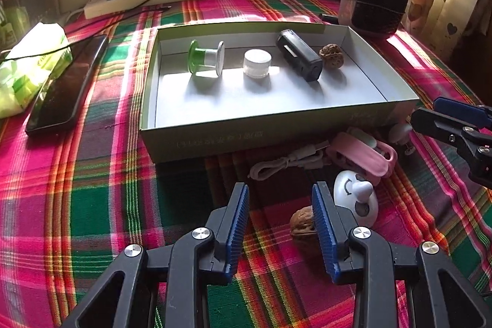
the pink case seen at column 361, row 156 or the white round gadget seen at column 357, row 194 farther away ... pink case
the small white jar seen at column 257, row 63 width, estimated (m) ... 0.026
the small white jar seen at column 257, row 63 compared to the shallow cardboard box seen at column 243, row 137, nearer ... shallow cardboard box
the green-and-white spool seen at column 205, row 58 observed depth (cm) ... 19.8
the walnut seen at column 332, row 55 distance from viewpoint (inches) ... 9.4
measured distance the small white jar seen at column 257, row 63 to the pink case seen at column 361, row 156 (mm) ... 126
